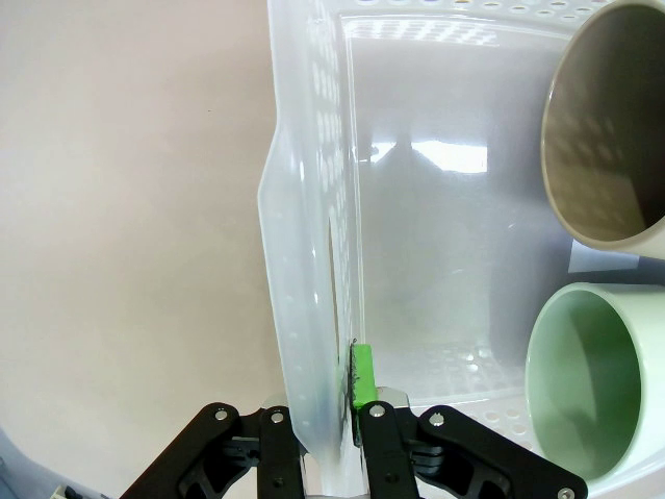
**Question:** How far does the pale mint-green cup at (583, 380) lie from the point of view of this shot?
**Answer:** 6.8 in

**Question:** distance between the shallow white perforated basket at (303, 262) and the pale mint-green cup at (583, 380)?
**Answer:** 7.3 in

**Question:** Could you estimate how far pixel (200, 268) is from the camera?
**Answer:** 7.3 in

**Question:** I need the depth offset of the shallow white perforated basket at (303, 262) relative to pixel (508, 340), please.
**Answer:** -4.5 in

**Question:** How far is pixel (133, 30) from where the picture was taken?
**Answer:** 5.7 in

